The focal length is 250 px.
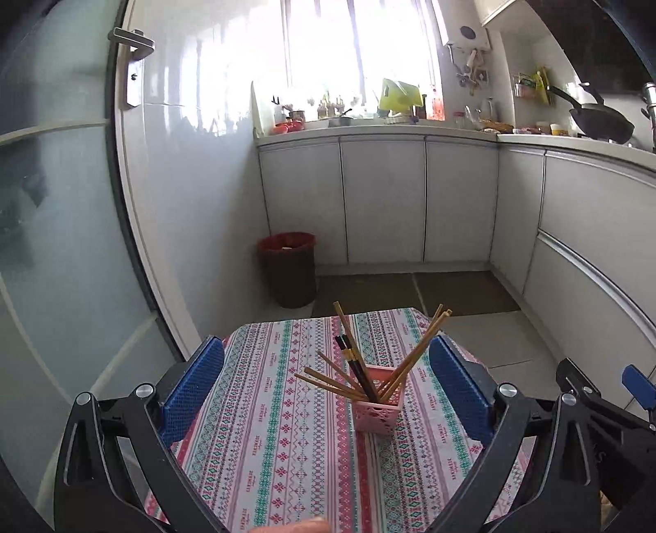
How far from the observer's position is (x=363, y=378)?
34.2 centimetres

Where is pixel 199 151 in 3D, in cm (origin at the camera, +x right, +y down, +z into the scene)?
(-41.5, -37.6, 67.4)

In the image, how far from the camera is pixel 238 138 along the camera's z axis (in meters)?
0.919

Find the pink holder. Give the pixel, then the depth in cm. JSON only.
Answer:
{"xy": [377, 412], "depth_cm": 31.4}

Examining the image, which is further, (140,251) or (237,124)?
(237,124)

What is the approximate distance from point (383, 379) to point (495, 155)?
1.219 meters

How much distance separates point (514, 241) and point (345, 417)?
1080mm

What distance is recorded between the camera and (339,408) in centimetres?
40.8

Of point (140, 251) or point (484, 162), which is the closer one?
point (140, 251)

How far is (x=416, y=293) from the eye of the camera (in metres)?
1.190

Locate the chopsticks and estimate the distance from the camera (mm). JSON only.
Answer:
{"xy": [404, 361], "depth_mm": 334}

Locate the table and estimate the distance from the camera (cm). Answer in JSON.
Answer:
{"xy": [263, 451], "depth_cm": 32.8}

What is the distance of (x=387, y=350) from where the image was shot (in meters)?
0.530

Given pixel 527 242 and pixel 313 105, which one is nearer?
pixel 527 242

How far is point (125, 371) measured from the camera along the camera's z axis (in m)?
0.301

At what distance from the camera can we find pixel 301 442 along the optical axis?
13.64 inches

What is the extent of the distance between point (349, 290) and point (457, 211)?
69.3 cm

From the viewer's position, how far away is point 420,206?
1.163 m

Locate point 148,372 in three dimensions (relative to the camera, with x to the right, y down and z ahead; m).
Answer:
(-0.343, 0.199, 0.360)

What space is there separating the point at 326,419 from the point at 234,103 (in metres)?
1.128
